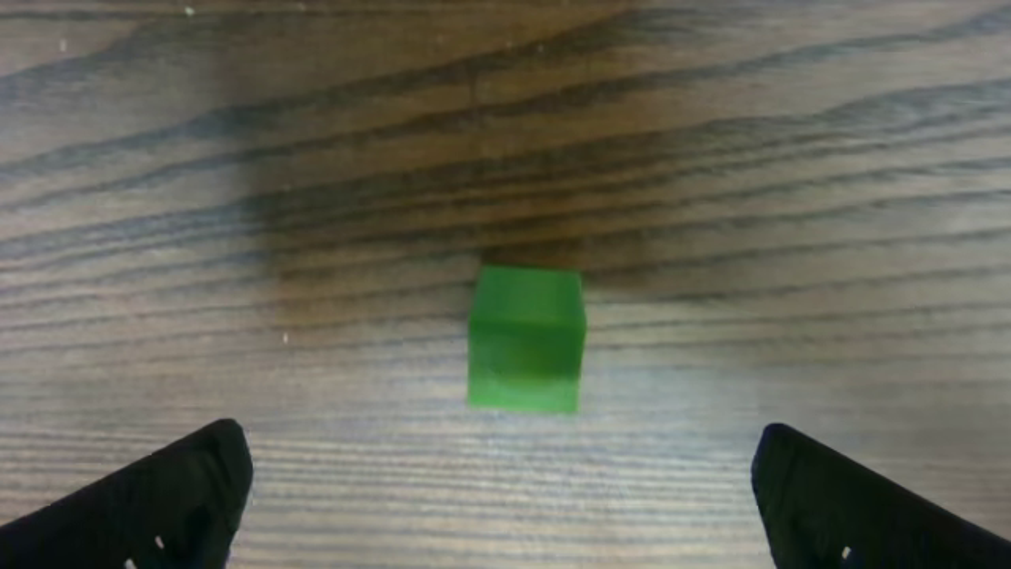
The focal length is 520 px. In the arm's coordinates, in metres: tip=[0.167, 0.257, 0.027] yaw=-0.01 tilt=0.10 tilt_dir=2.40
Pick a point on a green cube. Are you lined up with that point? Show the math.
Green cube: pixel (528, 316)
Going straight down, the gripper lands at: (512, 385)
Error right in the picture ≈ 0.003 m
Error up in the picture ≈ 0.016 m
Picture right, in the arm's axes = (cos(yaw), sin(yaw)) = (cos(-0.01), sin(-0.01)) = (1.000, -0.010)
Picture up, in the arm's axes = (-sin(yaw), cos(yaw)) = (0.010, 1.000)
Move = error right * picture right + error up * picture up = 0.003 * (1.000, -0.010) + 0.016 * (0.010, 1.000) = (0.003, 0.016) m
Target = tip + move = (0.167, 0.257) + (0.003, 0.016) = (0.170, 0.273) m
Distance to move = sqrt(0.003^2 + 0.016^2) = 0.016 m
Lined up (within 0.02 m)? 0.016 < 0.02, so yes
